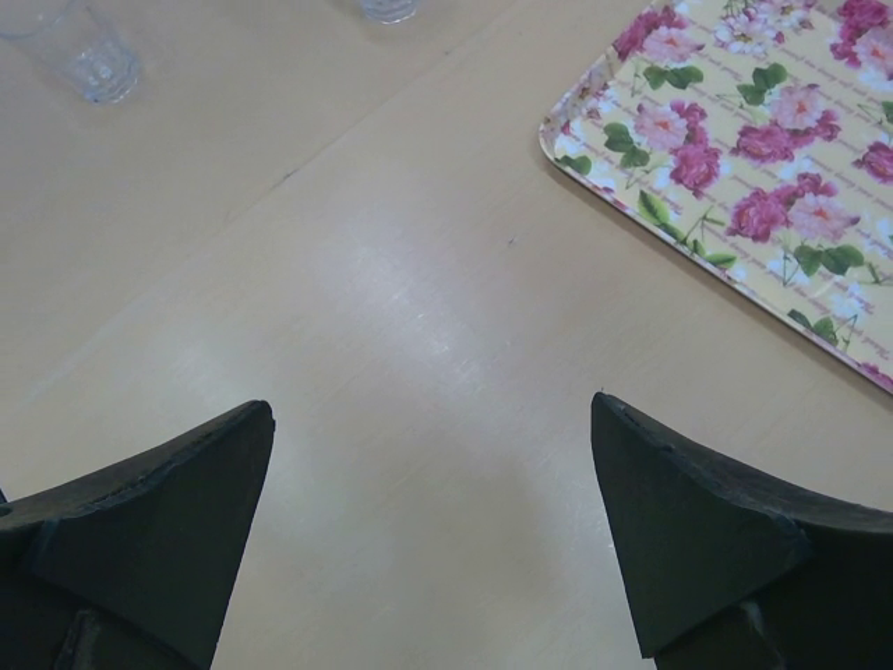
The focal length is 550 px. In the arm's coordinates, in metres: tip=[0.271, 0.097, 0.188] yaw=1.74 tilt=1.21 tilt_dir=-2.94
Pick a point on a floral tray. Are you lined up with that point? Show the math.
Floral tray: at (730, 124)
Going straight down, the gripper lands at: (466, 472)
Error right in the image ≈ 0.170 m
Error up in the image ≈ 0.207 m
Image right, in the arm's axes = (cos(yaw), sin(yaw)) = (cos(1.74), sin(1.74)) = (-0.168, 0.986)
Image up, in the arm's axes = (-sin(yaw), cos(yaw)) = (-0.986, -0.168)
Move = error right × image right + error up × image up = 0.170 × (-0.168, 0.986) + 0.207 × (-0.986, -0.168) = (-0.233, 0.133) m
Target = tip + move = (0.271, 0.097) + (-0.233, 0.133) = (0.038, 0.230) m
Distance to move = √((-0.233)² + 0.133²) = 0.268 m
Lined up (within 0.02 m)? 0.268 ≥ 0.02, so no
